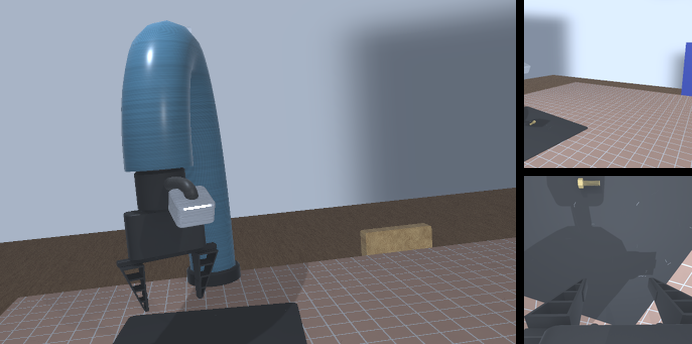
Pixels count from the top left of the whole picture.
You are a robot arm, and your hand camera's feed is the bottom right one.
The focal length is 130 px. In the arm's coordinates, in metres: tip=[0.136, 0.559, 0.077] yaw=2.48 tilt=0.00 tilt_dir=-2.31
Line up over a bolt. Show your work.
Bolt: at (587, 183)
Where the gripper would land: (614, 261)
Error right in the picture ≈ -0.029 m
Error up in the picture ≈ 0.089 m
Picture right, in the arm's axes = (cos(yaw), sin(yaw)) = (cos(2.48), sin(2.48)) = (-0.789, 0.614)
Picture up, in the arm's axes = (-sin(yaw), cos(yaw)) = (-0.614, -0.789)
Move = error right × picture right + error up × picture up = -0.029 × (-0.789, 0.614) + 0.089 × (-0.614, -0.789) = (-0.032, -0.088) m
Target = tip + move = (0.136, 0.559) + (-0.032, -0.088) = (0.104, 0.471) m
Length of the move = √((-0.032)² + (-0.088)²) = 0.094 m
Lined up to begin with (within 0.02 m)? 0.094 ≥ 0.02, so no
